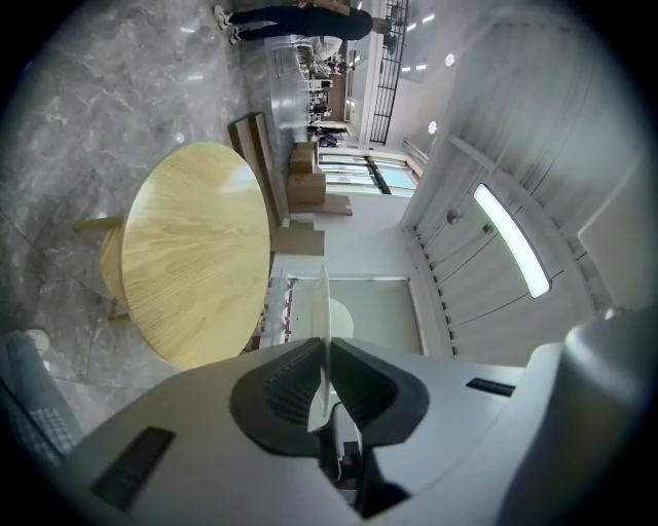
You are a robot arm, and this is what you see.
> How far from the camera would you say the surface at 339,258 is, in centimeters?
Roughly 263.2 cm.
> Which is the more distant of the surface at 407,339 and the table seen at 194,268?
the surface at 407,339
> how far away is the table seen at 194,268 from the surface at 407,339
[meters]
Looks like 2.697 m.
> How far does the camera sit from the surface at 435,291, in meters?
Somewhere near 2.193 m.
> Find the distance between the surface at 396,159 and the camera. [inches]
That's 218.3 in.
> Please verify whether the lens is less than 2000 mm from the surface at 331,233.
no
